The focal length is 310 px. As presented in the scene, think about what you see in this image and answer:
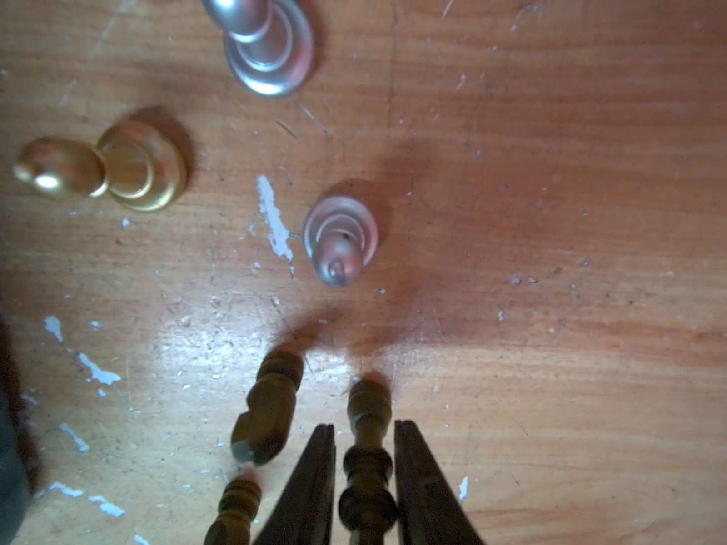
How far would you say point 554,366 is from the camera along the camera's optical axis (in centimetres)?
12.9

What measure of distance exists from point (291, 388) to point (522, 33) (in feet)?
0.43

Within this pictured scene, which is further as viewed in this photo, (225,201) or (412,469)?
(225,201)

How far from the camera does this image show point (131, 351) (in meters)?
0.12

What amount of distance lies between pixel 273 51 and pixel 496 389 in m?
0.14

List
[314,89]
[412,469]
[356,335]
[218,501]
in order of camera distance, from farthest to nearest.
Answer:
[218,501]
[356,335]
[314,89]
[412,469]

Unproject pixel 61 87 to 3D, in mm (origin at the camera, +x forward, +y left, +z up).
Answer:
(93, 93, 53)

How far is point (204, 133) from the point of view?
98 millimetres

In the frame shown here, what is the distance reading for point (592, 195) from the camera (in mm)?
109

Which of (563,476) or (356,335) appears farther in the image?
(563,476)

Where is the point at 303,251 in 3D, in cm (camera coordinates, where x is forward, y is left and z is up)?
(11.0, 2.2, 0.7)

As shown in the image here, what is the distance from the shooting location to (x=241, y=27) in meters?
0.06

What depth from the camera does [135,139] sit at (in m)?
0.09

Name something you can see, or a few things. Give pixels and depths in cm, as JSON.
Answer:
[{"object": "gold pawn", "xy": [104, 169], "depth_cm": 7.3}]

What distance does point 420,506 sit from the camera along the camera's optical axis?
2.54 inches

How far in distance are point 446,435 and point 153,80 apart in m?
0.17

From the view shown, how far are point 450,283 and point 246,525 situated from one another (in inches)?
4.84

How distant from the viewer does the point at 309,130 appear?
0.325 feet
